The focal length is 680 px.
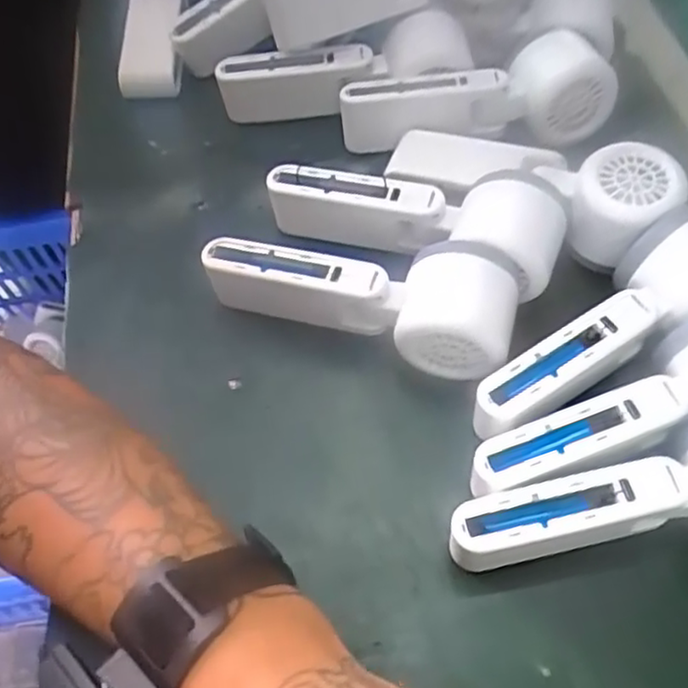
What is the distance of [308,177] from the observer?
391 millimetres

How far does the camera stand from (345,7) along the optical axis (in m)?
0.433

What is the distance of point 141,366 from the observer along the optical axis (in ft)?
1.319

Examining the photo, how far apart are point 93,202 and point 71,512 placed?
23.6 cm

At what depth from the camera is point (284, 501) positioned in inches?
13.27

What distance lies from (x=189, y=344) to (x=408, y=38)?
0.236 meters

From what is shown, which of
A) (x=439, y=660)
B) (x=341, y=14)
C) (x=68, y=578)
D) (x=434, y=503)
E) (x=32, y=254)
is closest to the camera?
(x=68, y=578)

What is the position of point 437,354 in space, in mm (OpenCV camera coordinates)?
(48, 5, 352)

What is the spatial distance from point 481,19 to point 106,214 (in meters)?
0.268

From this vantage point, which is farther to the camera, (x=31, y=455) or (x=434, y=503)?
(x=434, y=503)

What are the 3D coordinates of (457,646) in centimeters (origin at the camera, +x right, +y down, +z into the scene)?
(5.1, 13.5, 30.4)

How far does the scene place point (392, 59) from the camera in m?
0.431

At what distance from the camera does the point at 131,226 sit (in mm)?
433

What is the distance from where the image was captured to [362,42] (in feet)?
1.434

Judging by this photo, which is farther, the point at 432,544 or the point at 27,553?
the point at 432,544

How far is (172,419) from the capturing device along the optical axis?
37.7cm

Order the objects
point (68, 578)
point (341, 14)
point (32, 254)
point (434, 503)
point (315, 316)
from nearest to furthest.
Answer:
point (68, 578) < point (434, 503) < point (315, 316) < point (341, 14) < point (32, 254)

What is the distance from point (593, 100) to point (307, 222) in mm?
191

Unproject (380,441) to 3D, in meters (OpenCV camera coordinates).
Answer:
(0.019, 0.050, 0.354)

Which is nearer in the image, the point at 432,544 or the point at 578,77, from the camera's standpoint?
the point at 432,544

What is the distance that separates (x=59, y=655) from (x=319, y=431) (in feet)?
0.511

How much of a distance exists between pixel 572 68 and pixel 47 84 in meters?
0.541

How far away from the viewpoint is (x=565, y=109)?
0.417m
